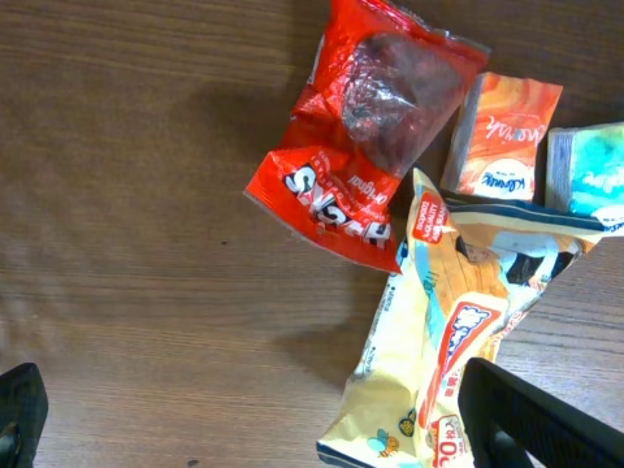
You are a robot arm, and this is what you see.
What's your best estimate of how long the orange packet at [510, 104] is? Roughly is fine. 71 mm
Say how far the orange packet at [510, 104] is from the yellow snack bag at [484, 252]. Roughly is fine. 91 mm
